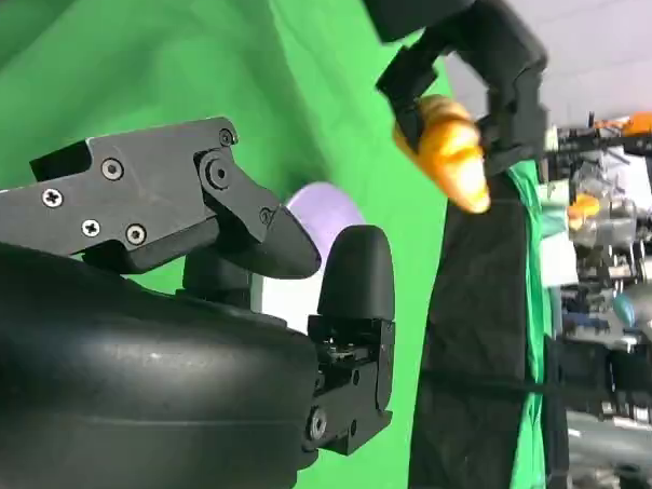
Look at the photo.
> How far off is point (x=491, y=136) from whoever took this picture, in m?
It's 0.263 metres away.
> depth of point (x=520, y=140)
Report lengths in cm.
Roughly 25.7 centimetres.
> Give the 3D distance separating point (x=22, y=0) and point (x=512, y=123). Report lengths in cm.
My estimate is 26.3 centimetres.
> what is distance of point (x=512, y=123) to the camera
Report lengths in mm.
252 millimetres from the camera.
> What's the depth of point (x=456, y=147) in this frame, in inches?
It's roughly 10.2 inches from the lens.
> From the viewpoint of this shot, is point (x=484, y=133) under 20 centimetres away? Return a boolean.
false
